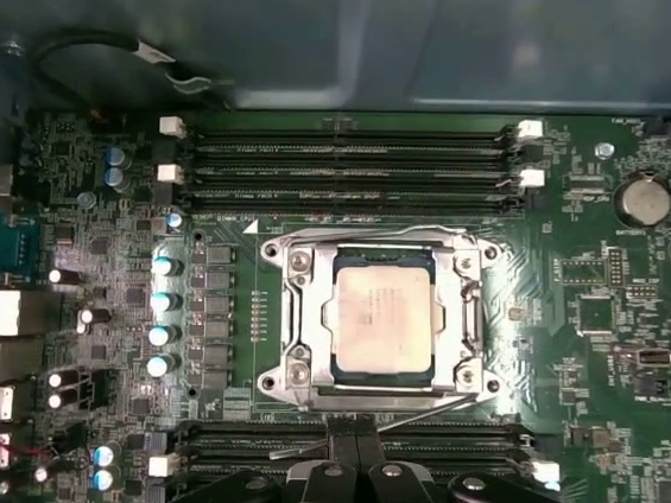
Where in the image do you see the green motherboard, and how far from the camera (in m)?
(612, 357), 0.201 m

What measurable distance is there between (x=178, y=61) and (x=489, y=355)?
0.170m

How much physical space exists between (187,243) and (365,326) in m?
0.084

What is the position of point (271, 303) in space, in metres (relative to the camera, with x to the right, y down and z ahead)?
(-0.027, 0.022, 0.199)

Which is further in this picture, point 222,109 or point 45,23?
point 222,109

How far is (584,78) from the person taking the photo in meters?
0.184

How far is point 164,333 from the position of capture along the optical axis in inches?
7.45

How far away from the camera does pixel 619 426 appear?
0.198 metres

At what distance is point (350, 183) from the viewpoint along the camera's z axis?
0.204 metres

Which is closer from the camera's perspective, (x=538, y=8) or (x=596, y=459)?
(x=538, y=8)

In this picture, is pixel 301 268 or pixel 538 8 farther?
pixel 301 268

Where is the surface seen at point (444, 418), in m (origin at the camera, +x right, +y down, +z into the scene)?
(0.045, 0.069, 0.195)

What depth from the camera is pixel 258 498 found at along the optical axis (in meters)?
0.100

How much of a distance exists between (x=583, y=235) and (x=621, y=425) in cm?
8.1

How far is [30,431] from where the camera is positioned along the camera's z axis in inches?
7.43

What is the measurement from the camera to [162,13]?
0.477 feet

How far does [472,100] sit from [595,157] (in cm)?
6.2

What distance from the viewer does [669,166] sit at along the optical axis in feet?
0.692
